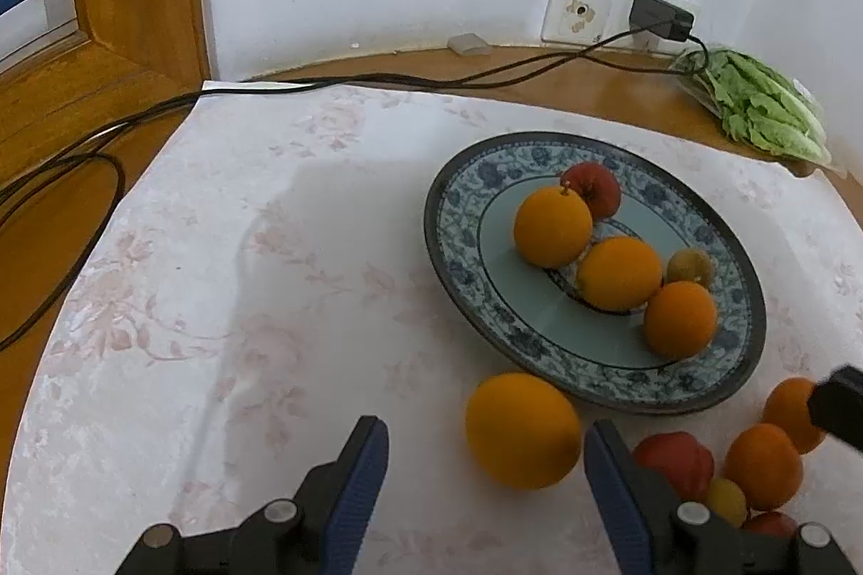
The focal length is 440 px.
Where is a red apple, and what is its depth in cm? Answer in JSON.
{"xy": [590, 180], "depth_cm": 19.6}
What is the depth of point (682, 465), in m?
0.123
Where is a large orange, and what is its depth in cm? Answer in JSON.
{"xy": [787, 411], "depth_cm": 14.9}
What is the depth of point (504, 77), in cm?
33.0
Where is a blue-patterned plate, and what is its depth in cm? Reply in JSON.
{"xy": [522, 308], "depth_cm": 17.6}
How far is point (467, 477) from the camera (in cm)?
13.7
